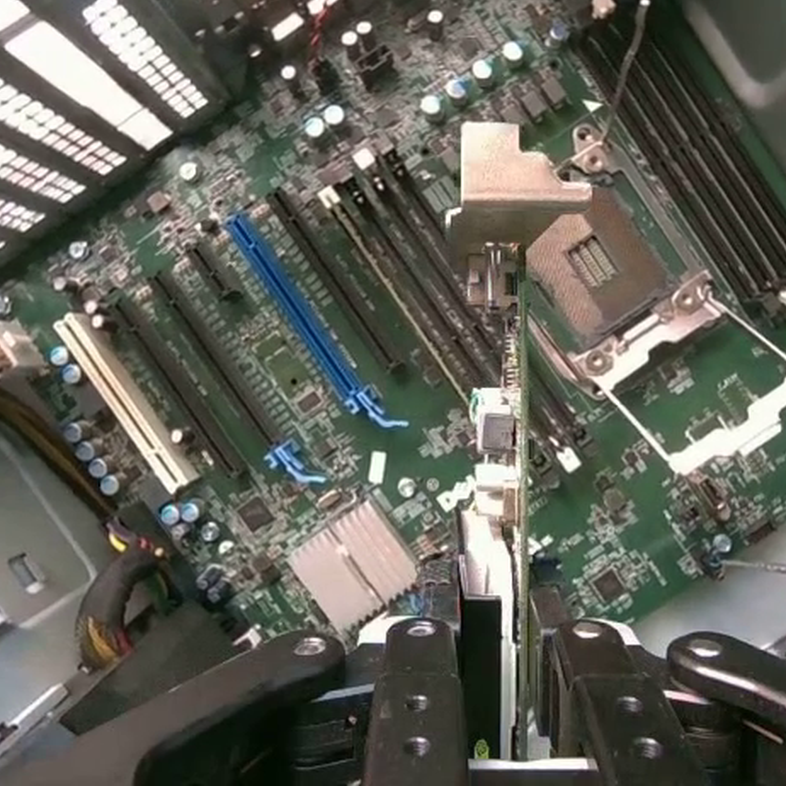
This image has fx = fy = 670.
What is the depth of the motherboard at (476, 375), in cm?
29.0
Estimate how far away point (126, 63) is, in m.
0.222
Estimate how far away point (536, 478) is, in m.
0.283
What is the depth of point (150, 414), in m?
0.284
